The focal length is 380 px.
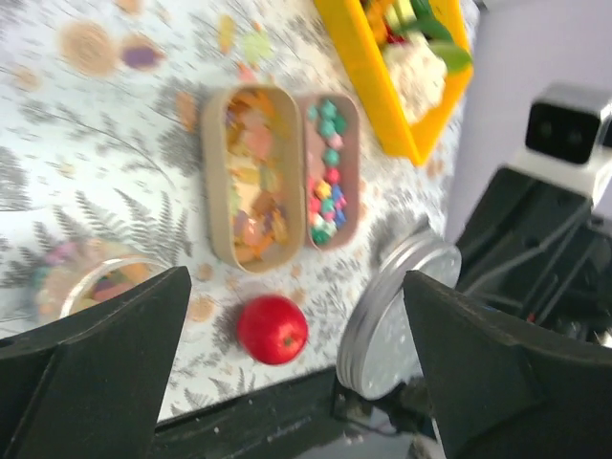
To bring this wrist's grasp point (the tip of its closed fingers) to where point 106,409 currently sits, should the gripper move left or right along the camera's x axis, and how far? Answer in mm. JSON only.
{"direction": "left", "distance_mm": 44}

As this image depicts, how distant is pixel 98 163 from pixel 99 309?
0.806 feet

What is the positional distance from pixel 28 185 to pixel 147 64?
0.454 ft

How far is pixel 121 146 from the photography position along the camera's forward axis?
316 mm

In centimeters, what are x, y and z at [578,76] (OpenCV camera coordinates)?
(53.2, -29.9, 70.6)

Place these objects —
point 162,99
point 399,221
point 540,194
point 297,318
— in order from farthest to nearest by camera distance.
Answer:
1. point 399,221
2. point 297,318
3. point 162,99
4. point 540,194

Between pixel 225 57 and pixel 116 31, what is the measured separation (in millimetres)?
105

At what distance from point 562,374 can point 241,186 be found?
365 millimetres

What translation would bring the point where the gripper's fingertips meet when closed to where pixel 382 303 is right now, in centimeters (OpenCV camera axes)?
(3.5, 1.0, 0.1)

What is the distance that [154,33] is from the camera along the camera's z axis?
0.321 m

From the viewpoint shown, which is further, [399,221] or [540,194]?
[399,221]

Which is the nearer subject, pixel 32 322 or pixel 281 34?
pixel 32 322

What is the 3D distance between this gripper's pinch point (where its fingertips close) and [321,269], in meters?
0.386

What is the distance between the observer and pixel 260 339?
1.282 ft

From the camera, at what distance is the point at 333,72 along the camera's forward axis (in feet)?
1.610

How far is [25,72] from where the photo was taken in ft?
0.860

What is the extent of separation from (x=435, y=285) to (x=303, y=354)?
43.9 centimetres

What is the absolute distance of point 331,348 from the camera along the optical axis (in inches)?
22.72

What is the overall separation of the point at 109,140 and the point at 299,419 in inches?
17.83

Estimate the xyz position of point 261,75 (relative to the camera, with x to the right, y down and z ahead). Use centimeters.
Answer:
(-4.0, -17.3, 40.9)

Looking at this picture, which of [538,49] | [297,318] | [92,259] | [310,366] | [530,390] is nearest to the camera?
[530,390]

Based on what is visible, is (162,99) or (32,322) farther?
(162,99)

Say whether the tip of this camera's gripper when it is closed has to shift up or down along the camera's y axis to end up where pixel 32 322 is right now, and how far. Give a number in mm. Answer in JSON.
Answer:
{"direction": "down", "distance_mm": 51}

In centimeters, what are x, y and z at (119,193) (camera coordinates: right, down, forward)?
(-15.4, -3.4, 32.0)

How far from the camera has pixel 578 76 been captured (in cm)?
70.5

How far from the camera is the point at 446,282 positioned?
0.182m

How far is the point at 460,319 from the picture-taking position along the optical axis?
0.098 metres
